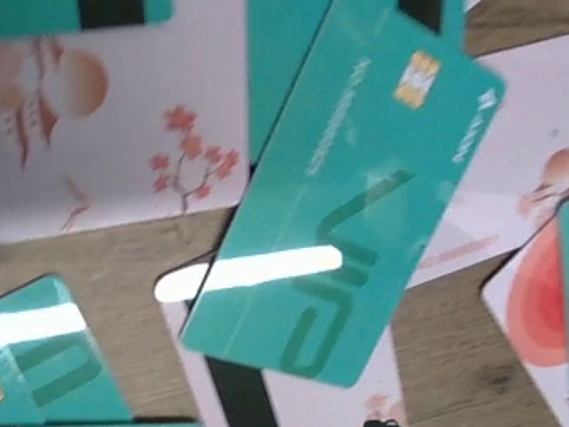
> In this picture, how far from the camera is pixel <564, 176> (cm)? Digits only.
18.8
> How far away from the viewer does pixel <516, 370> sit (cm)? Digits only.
20.5
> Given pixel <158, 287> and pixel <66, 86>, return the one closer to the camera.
pixel <66, 86>
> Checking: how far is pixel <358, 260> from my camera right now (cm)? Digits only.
16.2
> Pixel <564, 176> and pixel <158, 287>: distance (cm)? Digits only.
11.6
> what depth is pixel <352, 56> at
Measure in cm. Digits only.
14.4
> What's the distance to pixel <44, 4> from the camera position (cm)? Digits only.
11.1
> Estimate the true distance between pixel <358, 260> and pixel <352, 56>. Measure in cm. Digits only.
4.8
